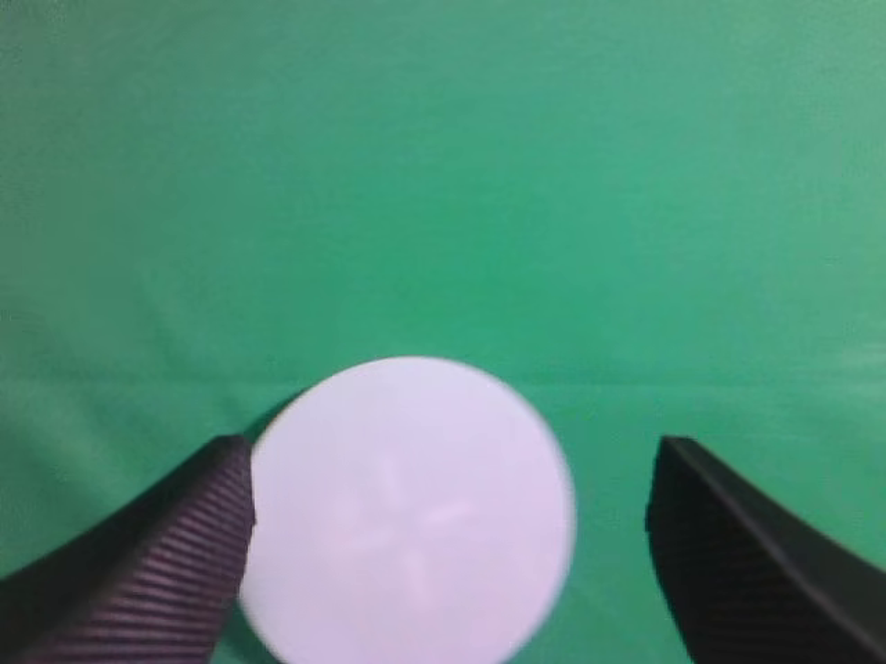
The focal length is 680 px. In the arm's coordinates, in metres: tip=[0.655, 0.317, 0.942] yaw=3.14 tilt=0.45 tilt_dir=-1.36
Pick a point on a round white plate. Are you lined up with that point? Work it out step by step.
Round white plate: at (413, 540)
Spot straight below the gripper: (484, 422)
Error right in the image ≈ -0.025 m
Error up in the image ≈ -0.042 m
Image right, in the arm's axes = (cos(yaw), sin(yaw)) = (cos(3.14), sin(3.14)) = (-1.000, 0.002)
Image up, in the arm's axes = (-sin(yaw), cos(yaw)) = (-0.002, -1.000)
Move = error right * image right + error up * image up = -0.025 * (-1.000, 0.002) + (-0.042) * (-0.002, -1.000) = (0.025, 0.042) m
Target = tip + move = (0.655, 0.317) + (0.025, 0.042) = (0.680, 0.359) m
Length of the move = sqrt(0.025^2 + 0.042^2) = 0.049 m
Lined up (within 0.02 m)? 0.049 >= 0.02, so no
